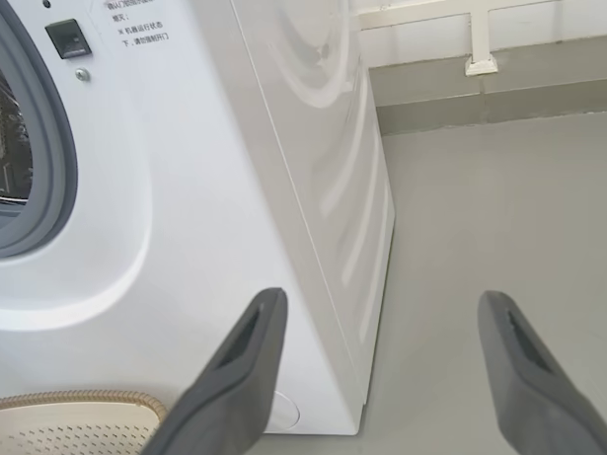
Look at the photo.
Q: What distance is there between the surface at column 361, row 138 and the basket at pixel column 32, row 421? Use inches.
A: Approx. 19.3in.
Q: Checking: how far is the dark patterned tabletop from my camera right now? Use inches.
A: Not in frame.
